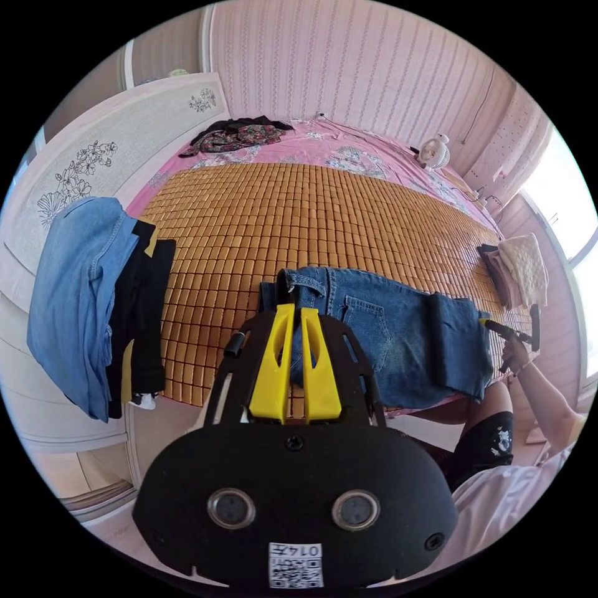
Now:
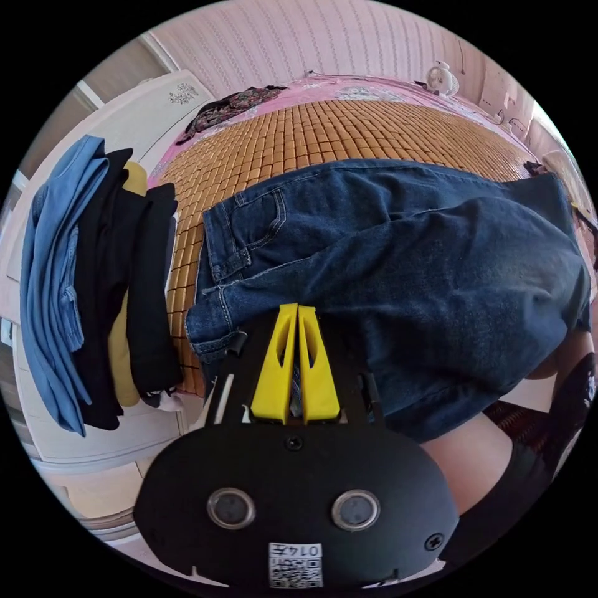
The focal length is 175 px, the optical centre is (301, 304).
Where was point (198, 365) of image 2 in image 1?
[176, 379]
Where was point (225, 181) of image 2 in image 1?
[213, 238]
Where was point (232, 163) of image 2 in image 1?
[222, 219]
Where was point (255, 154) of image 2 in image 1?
[241, 218]
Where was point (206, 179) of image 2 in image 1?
[198, 225]
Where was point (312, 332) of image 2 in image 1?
moved
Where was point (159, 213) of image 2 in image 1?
[164, 267]
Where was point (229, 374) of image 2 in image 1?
on the gripper
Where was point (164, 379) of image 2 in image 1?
[152, 386]
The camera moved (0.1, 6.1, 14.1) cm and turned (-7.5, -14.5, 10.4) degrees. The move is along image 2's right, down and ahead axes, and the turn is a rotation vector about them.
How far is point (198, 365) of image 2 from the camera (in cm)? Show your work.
Match in image 1: (176, 379)
Lens distortion: too large to triangulate
Depth by eye ≈ 20.2 cm
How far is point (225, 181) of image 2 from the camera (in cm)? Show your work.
Match in image 1: (213, 238)
Lens distortion: too large to triangulate
Depth by eye ≈ 28.9 cm
